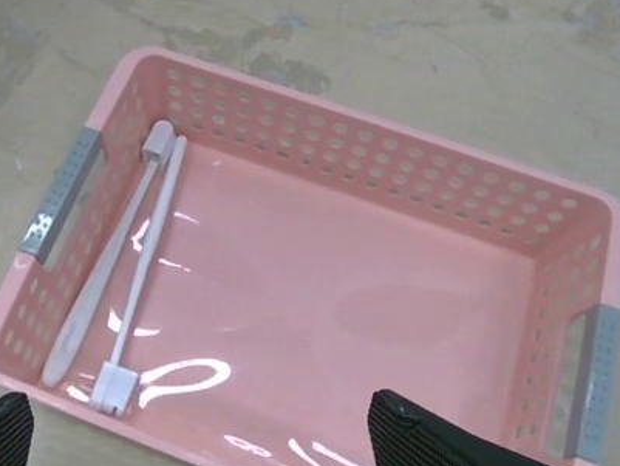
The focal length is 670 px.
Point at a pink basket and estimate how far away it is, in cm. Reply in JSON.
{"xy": [384, 260], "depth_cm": 43.3}
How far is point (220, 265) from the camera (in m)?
0.43
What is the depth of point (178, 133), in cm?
45.9
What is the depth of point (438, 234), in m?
0.44
